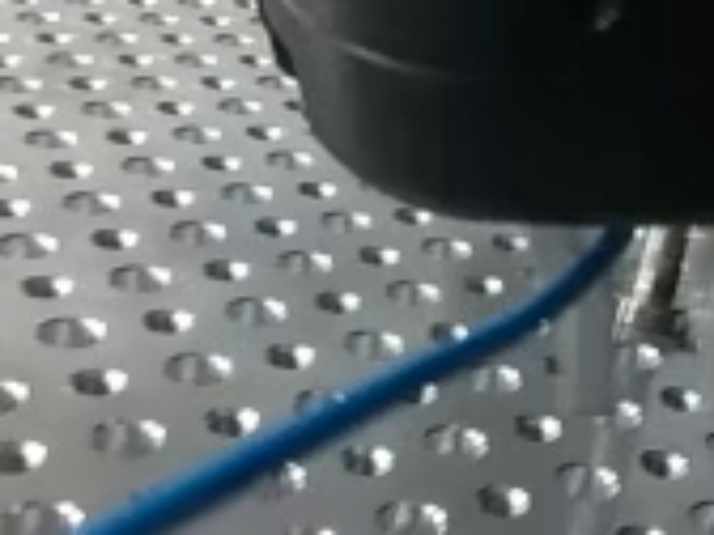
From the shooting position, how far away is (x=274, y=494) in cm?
17.2

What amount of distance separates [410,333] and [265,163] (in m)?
0.068

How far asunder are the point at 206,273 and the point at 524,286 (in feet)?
0.183

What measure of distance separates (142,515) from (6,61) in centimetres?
16.1

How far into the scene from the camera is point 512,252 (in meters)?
0.244

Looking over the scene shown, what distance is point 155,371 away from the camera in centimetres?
19.5

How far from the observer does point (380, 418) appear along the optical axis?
0.622 feet

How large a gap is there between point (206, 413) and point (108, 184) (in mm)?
75

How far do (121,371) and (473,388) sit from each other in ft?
0.171

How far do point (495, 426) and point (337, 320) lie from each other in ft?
0.117

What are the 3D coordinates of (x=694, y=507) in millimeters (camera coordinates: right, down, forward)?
(48, 34, 178)

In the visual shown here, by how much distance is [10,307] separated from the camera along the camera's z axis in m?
0.206

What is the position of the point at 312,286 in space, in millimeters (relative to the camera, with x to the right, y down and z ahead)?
(-7, 3, 223)

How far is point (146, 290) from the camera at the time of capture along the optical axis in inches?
8.60

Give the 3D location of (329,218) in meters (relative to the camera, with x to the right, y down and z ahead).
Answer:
(-0.005, -0.009, 0.250)

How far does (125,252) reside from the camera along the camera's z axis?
22.6 centimetres

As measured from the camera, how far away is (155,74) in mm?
303

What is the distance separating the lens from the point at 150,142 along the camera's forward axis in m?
0.268
